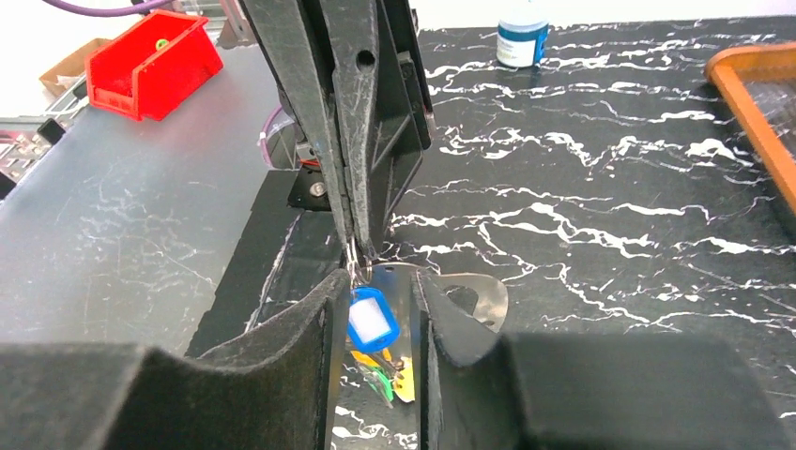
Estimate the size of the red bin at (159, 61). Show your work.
Real size ≈ 19.4 cm
Opposite edges: (96, 106), (205, 33)
Size in the image = √((205 − 96)² + (106 − 33)²) = 131 px
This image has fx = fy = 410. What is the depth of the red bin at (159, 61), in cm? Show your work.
Depth = focal length × real size ÷ size in the image = 410 × 19.4 ÷ 131 = 60.7 cm
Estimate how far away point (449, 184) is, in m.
0.448
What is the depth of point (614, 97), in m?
0.491
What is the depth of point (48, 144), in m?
0.607
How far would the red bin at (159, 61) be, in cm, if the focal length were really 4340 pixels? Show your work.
Depth = focal length × real size ÷ size in the image = 4340 × 19.4 ÷ 131 = 642.7 cm
